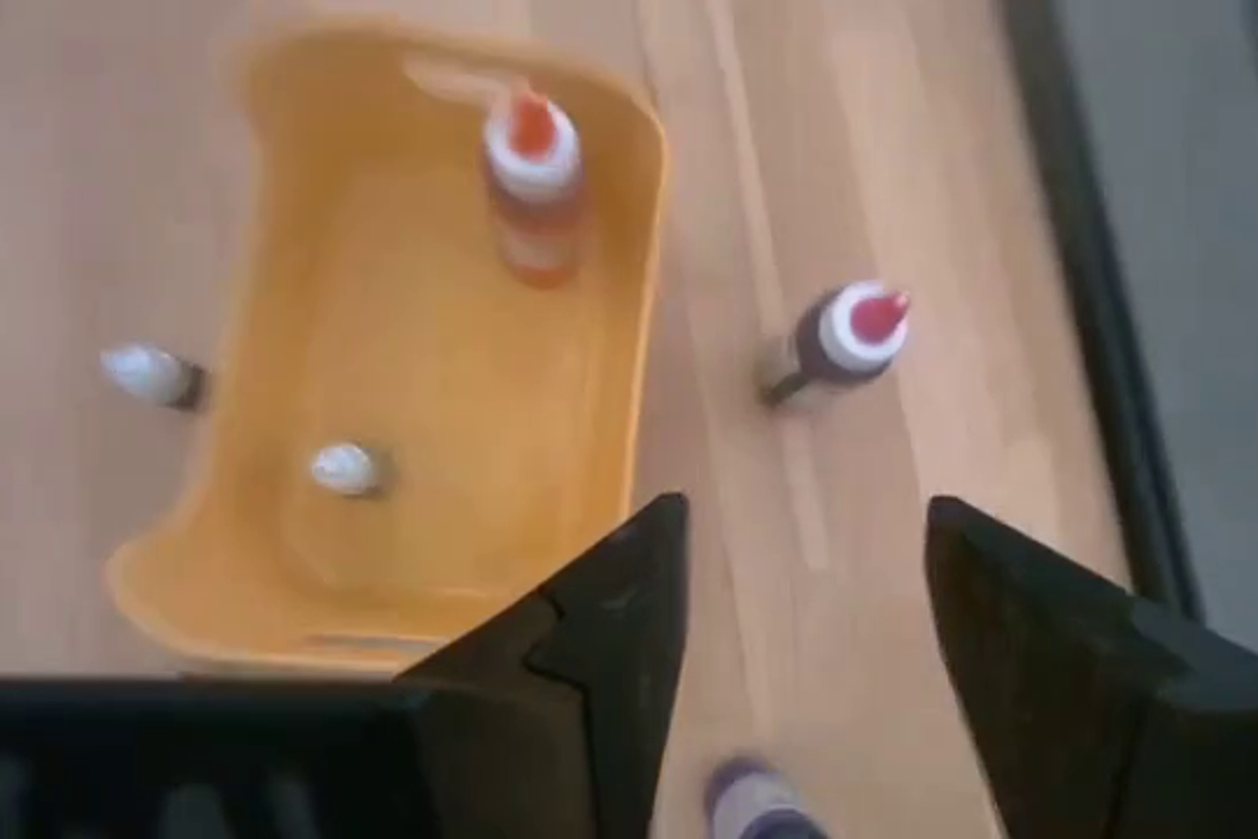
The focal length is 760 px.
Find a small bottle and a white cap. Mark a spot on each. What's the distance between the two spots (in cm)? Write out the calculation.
Small bottle: at (844, 341), depth ≈ 25.3 cm
White cap: at (534, 175), depth ≈ 23.7 cm
Offset across the image ≈ 11.1 cm
Depth offset = 25.3 - 23.7 = 1.6 cm
Distance = sqrt(offset across the image^2 + depth offset^2) = sqrt(11.1^2 + 1.6^2) = 11.2 cm
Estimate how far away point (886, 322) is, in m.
0.246
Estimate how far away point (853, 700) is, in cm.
32.8
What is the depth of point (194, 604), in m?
0.226
